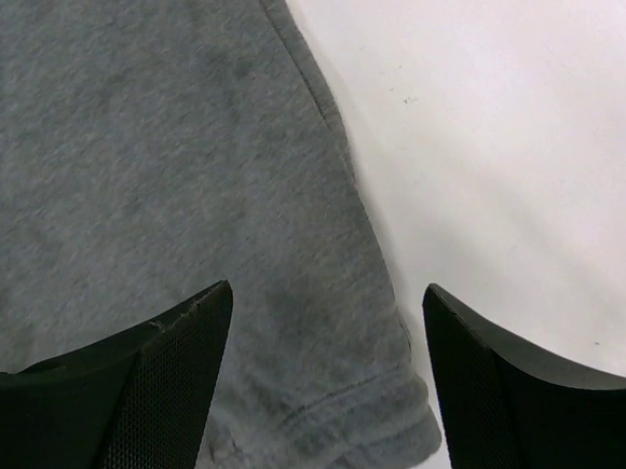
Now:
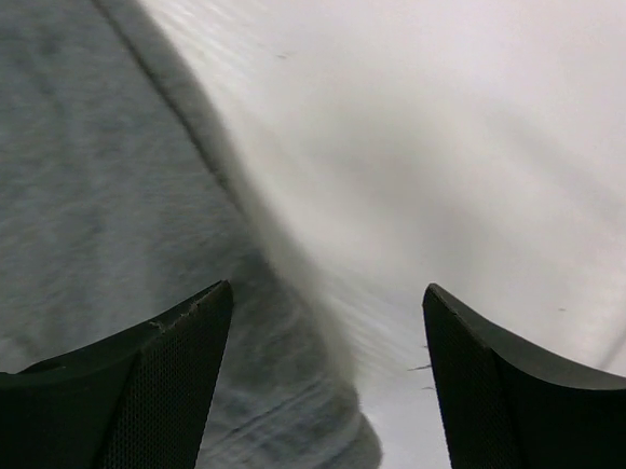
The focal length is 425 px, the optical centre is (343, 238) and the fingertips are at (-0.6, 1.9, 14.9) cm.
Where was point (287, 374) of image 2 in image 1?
[381, 353]
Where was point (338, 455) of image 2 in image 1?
[410, 428]
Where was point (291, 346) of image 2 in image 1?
[388, 331]
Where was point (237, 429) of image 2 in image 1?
[333, 394]
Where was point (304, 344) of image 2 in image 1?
[397, 331]
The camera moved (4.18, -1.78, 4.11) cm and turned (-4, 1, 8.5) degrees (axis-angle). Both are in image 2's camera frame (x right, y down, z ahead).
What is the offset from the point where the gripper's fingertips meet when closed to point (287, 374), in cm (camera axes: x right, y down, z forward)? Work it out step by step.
Match in image 1: (381, 353)
Lens distortion: small
With the camera's turn undone = (381, 353) rotated by (4, -1, -8.5) degrees = (387, 315)
Shift in x = 387 - 287 = 100 px
Pixels from centre = 387 - 343 = 44 px
Depth = (focal length × move right - pixels from centre × move ahead) / shift = (425 × 4.18 - 44 × 4.11) / 100 = (1776.5 - 180.84) / 100 = 1595.66 / 100 = 16.0 cm
Right of the camera = (x - centre x) × depth / focal length = (287 - 343) × 16.0 / 425 = -2.1 cm
Down from the camera = (y - centre y) × depth / focal length = (374 - 238) × 16.0 / 425 = 5.1 cm
Offset = (right, down, depth) - fingertips = (-2.1, 5.1, 16.0) - (-0.6, 1.9, 14.9) = (-1.5, 3.2, 1.1) cm
Would the fingertips close on that exact spot? no
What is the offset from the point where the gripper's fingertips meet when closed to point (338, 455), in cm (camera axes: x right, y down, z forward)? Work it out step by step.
Match in image 1: (410, 428)
Lens distortion: small
With the camera's turn undone = (410, 428) rotated by (4, -1, -8.5) degrees = (425, 382)
Shift in x = 425 - 338 = 87 px
Pixels from centre = 425 - 343 = 82 px
Depth = (focal length × move right - pixels from centre × move ahead) / shift = (425 × 4.18 - 82 × 4.11) / 87 = (1776.5 - 337.02) / 87 = 1439.48 / 87 = 16.5 cm
Right of the camera = (x - centre x) × depth / focal length = (338 - 343) × 16.5 / 425 = -0.2 cm
Down from the camera = (y - centre y) × depth / focal length = (455 - 238) × 16.5 / 425 = 8.4 cm
Offset = (right, down, depth) - fingertips = (-0.2, 8.4, 16.5) - (-0.6, 1.9, 14.9) = (0.4, 6.5, 1.6) cm
Would the fingertips close on that exact spot? no
